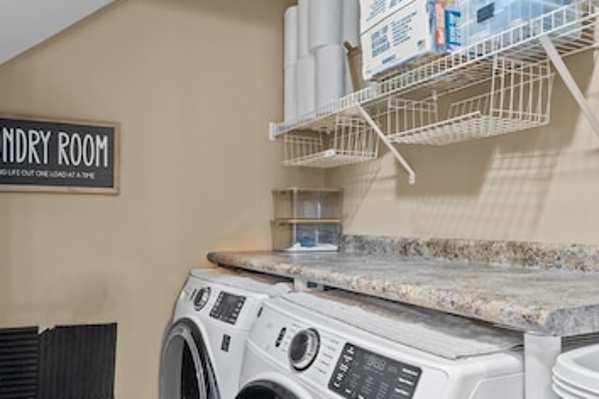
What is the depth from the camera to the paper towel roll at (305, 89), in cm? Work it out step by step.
Opposite edges: (306, 54), (305, 116)
Real size across the line of sight ≈ 28.9 cm
Size in the image = √((306 - 305)² + (116 - 54)²) = 62 px
Focal length ≈ 500 px
Depth = focal length × real size / size in the image = 500 × 28.9 / 62 = 233.1 cm
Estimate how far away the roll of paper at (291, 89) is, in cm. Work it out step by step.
Opposite edges: (290, 63), (290, 122)
Real size across the line of sight ≈ 28.5 cm
Size in the image = 122 - 63 = 59 px
Depth = focal length × real size / size in the image = 500 × 28.5 / 59 = 241.5 cm
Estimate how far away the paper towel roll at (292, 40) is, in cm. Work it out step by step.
Opposite edges: (291, 5), (290, 65)
Real size across the line of sight ≈ 29.1 cm
Size in the image = √((291 - 290)² + (65 - 5)²) = 60 px
Depth = focal length × real size / size in the image = 500 × 29.1 / 60 = 242.5 cm
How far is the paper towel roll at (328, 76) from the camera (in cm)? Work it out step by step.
Opposite edges: (330, 44), (330, 105)
Real size across the line of sight ≈ 27.0 cm
Size in the image = 105 - 44 = 61 px
Depth = focal length × real size / size in the image = 500 × 27.0 / 61 = 221.3 cm
